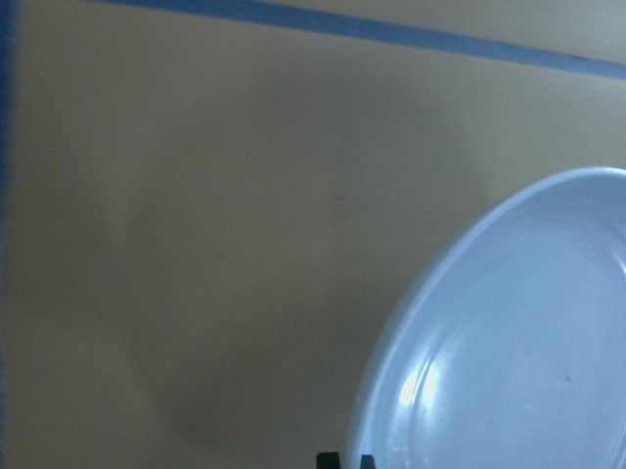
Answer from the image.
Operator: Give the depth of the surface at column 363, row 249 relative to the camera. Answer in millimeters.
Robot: about 222 mm
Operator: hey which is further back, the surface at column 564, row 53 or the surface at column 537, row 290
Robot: the surface at column 564, row 53
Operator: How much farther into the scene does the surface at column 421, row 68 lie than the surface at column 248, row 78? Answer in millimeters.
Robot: about 34 mm
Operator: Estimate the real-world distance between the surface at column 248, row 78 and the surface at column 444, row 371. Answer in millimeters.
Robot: about 145 mm
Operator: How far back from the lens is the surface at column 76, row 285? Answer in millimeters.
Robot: about 171 mm
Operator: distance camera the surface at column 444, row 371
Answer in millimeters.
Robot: about 187 mm
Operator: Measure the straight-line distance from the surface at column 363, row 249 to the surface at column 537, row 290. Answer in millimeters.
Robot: about 79 mm
